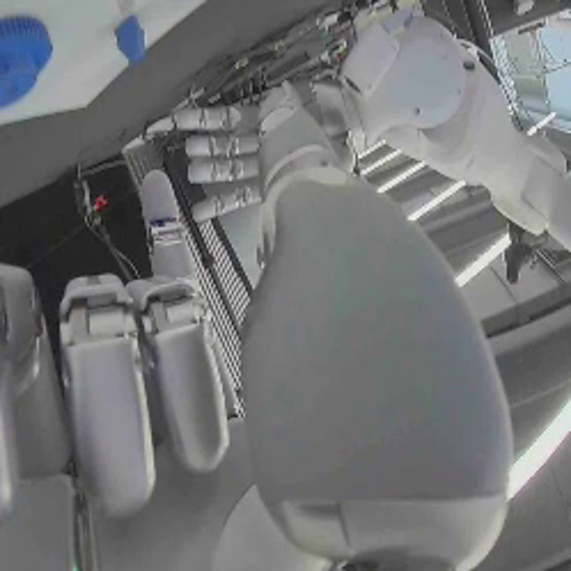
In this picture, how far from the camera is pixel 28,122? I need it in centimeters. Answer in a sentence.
Pixel 28,122 is at a depth of 20.8 centimeters.
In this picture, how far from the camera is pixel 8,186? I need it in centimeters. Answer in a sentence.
Pixel 8,186 is at a depth of 32.3 centimeters.
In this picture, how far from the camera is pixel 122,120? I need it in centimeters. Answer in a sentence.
Pixel 122,120 is at a depth of 44.0 centimeters.
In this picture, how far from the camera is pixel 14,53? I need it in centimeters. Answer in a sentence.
Pixel 14,53 is at a depth of 9.7 centimeters.
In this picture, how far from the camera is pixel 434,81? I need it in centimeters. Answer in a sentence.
Pixel 434,81 is at a depth of 21.3 centimeters.
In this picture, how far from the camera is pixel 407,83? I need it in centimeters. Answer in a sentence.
Pixel 407,83 is at a depth of 21.8 centimeters.
